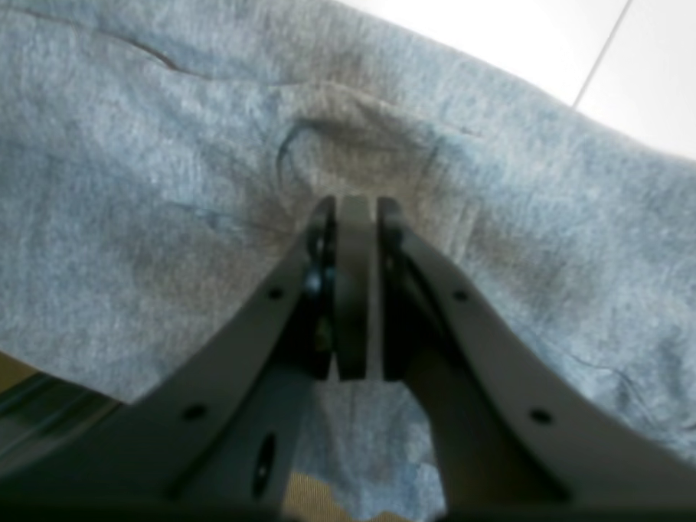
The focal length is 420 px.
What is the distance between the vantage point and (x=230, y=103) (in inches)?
6.16

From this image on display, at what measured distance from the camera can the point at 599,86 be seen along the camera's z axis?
166 millimetres

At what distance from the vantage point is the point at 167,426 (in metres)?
0.06

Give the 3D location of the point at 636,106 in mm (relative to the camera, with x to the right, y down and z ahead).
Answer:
(119, -63, 167)

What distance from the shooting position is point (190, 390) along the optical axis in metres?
0.06

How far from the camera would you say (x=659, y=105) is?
166 millimetres

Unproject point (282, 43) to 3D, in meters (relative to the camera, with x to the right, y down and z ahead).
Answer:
(-0.024, -0.081, 0.157)

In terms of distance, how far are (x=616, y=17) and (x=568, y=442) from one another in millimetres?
180

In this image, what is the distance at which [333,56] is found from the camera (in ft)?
0.51

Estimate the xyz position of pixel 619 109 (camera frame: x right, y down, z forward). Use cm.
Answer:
(11.1, -6.2, 16.6)

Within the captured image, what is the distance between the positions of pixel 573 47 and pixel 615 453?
0.17 m

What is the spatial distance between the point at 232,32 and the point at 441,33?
0.261 feet

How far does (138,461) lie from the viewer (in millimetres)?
50

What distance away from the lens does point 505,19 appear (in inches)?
6.48

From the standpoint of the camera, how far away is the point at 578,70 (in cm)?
16.6
